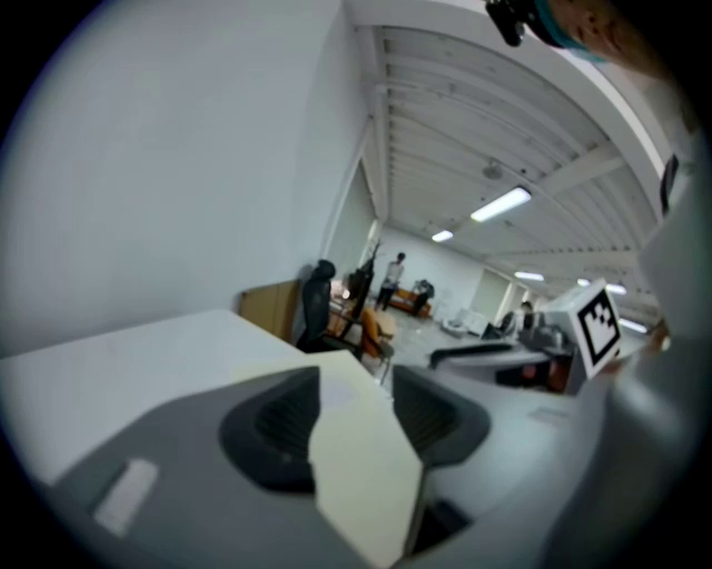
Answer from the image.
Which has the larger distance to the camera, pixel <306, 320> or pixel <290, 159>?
Pixel <306, 320> is more distant.
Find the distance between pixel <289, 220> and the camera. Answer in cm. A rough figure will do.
90 cm, roughly.
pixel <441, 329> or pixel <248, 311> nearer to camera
Looks like pixel <248, 311>.
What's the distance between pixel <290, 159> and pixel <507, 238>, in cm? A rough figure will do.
Estimated: 437 cm.
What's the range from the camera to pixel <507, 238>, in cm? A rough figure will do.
295 cm.
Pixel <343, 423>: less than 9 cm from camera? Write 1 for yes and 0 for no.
0
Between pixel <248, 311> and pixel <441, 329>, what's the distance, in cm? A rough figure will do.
That's roughly 513 cm.
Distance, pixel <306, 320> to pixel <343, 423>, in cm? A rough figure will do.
I get 109 cm.
